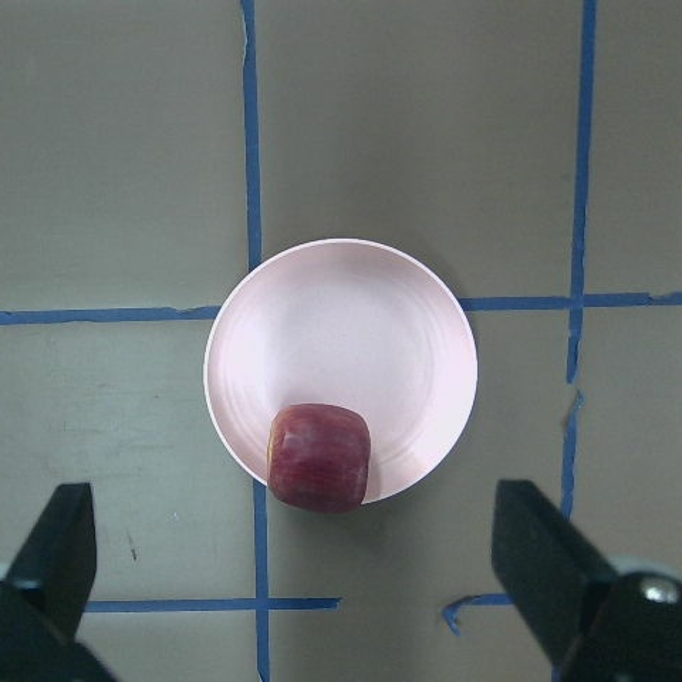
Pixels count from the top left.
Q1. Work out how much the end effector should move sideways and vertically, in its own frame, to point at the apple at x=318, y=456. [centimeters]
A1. Move the gripper 3.1 centimeters right and 9.6 centimeters down.

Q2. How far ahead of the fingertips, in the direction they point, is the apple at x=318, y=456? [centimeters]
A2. The apple at x=318, y=456: 26.6 centimeters.

